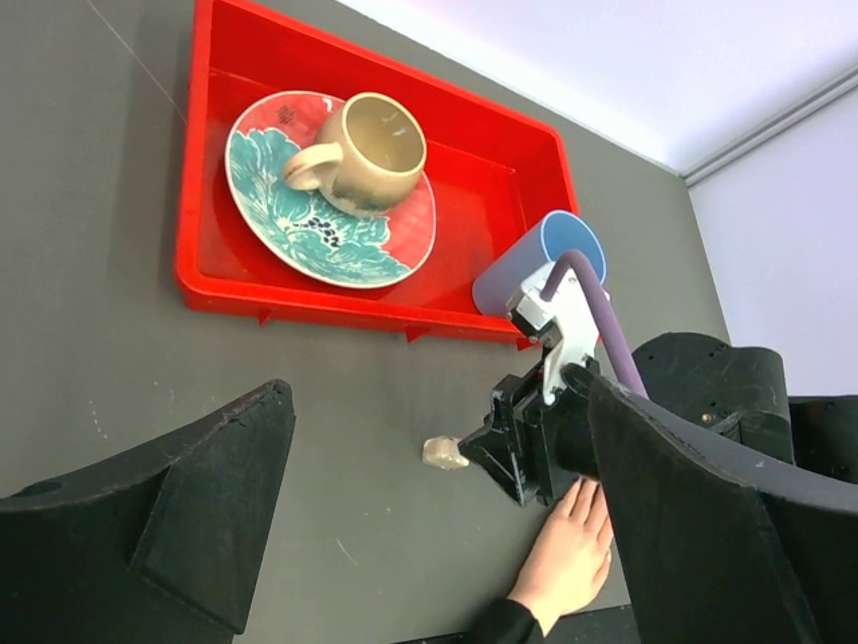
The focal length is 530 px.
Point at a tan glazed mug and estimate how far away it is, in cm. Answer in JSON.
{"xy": [365, 161], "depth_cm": 44.3}
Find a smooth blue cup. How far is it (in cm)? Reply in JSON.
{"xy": [561, 234], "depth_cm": 54.5}
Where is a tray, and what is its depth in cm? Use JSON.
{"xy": [496, 164], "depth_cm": 69.6}
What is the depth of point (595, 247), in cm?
53.5
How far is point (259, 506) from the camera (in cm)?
12.2
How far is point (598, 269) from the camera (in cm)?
52.6
